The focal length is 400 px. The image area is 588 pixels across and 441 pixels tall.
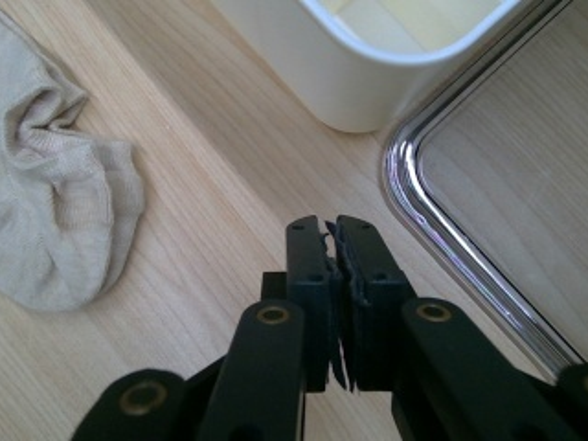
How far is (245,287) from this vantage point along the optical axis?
0.568 ft

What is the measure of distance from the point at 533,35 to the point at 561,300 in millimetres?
124

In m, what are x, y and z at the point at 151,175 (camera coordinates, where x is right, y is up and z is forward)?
(-0.063, 0.020, 0.177)

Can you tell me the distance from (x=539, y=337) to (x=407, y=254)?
68 mm

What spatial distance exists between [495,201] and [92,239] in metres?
0.179

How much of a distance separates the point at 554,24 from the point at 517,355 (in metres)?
0.155

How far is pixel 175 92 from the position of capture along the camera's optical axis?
0.596ft

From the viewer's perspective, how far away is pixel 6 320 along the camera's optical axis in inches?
6.61

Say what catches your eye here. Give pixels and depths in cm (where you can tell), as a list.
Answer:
- bunched cuff [90,175]: 17.6 cm
- clear lid [550,184]

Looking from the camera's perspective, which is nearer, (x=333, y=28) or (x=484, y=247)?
(x=333, y=28)

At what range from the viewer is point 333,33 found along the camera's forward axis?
0.104 m

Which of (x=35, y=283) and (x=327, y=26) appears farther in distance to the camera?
(x=35, y=283)

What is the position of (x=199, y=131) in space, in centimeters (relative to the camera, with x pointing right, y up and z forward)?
(-4.3, 4.0, 18.0)

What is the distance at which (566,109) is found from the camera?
0.605 feet

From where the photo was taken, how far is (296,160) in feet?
0.592

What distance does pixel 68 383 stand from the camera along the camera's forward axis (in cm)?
16.6

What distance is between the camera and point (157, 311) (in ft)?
0.560
